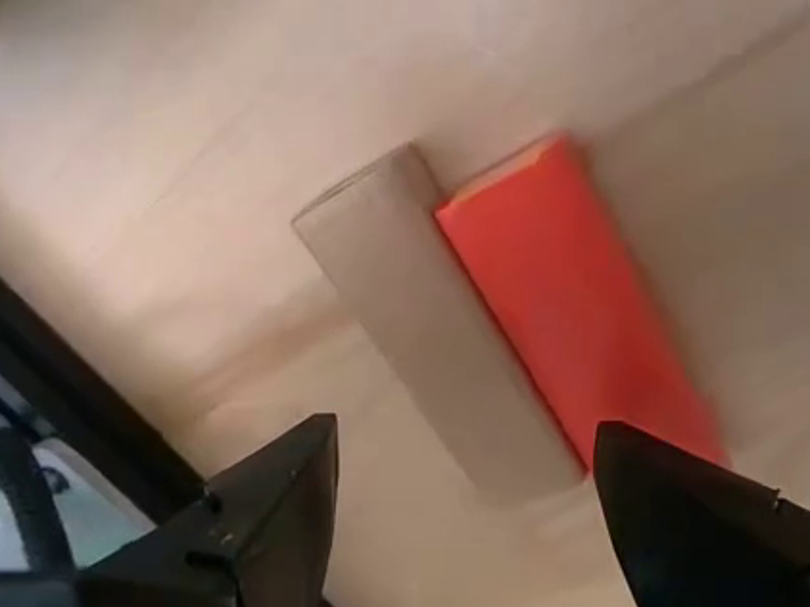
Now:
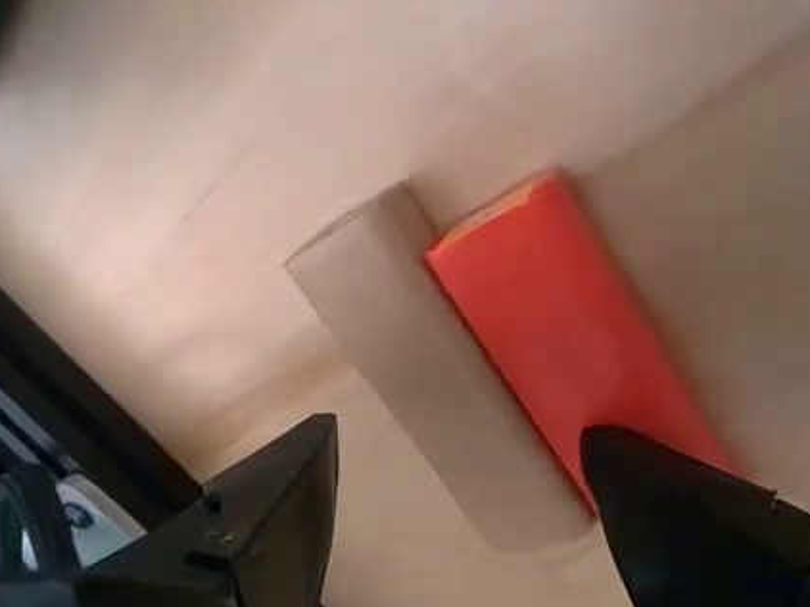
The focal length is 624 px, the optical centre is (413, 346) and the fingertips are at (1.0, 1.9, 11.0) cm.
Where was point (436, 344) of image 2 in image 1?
[443, 301]
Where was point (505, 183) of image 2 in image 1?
[513, 145]
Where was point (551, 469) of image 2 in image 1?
[547, 421]
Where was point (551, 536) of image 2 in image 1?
[542, 490]
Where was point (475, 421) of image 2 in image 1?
[477, 376]
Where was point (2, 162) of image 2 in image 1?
out of view
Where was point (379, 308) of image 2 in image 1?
[387, 265]
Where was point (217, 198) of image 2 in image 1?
[216, 156]
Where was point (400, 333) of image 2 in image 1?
[406, 290]
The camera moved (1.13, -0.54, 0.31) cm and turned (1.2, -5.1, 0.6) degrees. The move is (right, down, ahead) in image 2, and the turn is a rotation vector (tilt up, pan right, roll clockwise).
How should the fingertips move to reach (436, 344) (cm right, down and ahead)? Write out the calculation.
In image 1: (443, 301)
Lens distortion: small
Corrected for the turn = (443, 301) rotated by (-1.2, 5.1, -0.6) degrees = (499, 313)
Disparity in x = 499 − 436 = 63 px
Pixels from centre = 499 − 413 = 86 px
Depth = (focal length × move right − pixels from centre × move ahead) / disparity = (624 × 1.13 − 86 × 0.31) / 63 = (705.12 − 26.66) / 63 = 678.46 / 63 = 10.8 cm
Right of the camera = (x − centre x) × depth / focal length = (436 − 413) × 10.8 / 624 = 0.4 cm
Down from the camera = (y − centre y) × depth / focal length = (344 − 346) × 10.8 / 624 = 0.0 cm
From the fingertips = (right, down, depth) − fingertips = (0.4, 0.0, 10.8) − (1.0, 1.9, 11.0) = (-0.6, -1.9, -0.2) cm
Would closing now pinch that exact spot? no
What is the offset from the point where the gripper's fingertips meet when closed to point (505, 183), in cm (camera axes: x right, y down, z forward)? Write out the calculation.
In image 1: (513, 145)
Lens distortion: small
Corrected for the turn = (513, 145) rotated by (-1.2, 5.1, -0.6) degrees = (568, 154)
Disparity in x = 568 − 505 = 63 px
Pixels from centre = 568 − 413 = 155 px
Depth = (focal length × move right − pixels from centre × move ahead) / disparity = (624 × 1.13 − 155 × 0.31) / 63 = (705.12 − 48.05) / 63 = 657.07 / 63 = 10.4 cm
Right of the camera = (x − centre x) × depth / focal length = (505 − 413) × 10.4 / 624 = 1.5 cm
Down from the camera = (y − centre y) × depth / focal length = (183 − 346) × 10.4 / 624 = -2.7 cm
From the fingertips = (right, down, depth) − fingertips = (1.5, -2.7, 10.4) − (1.0, 1.9, 11.0) = (0.5, -4.6, -0.6) cm
Would closing now pinch that exact spot? no
